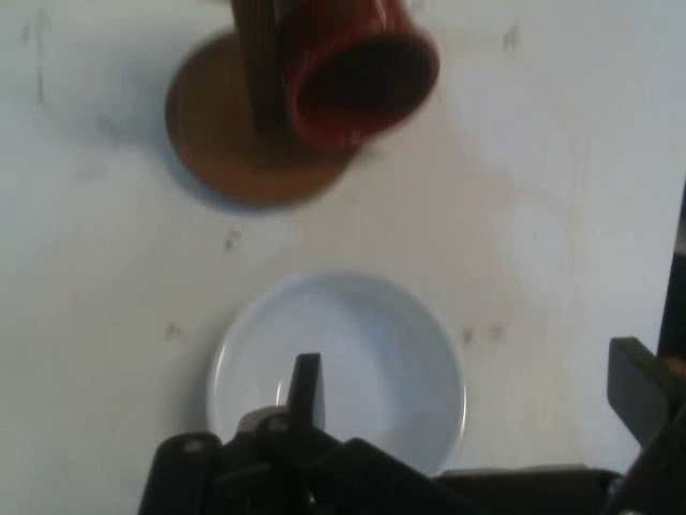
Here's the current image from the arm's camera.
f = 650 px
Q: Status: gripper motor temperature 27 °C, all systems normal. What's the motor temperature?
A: 27 °C
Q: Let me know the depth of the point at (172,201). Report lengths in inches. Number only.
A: 18.2
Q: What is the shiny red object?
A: It looks like a red mug.
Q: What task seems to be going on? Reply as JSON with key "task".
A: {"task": "reaching for or handling a bowl with a gripper"}
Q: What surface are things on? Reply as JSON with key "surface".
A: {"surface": "white, marked tabletop"}
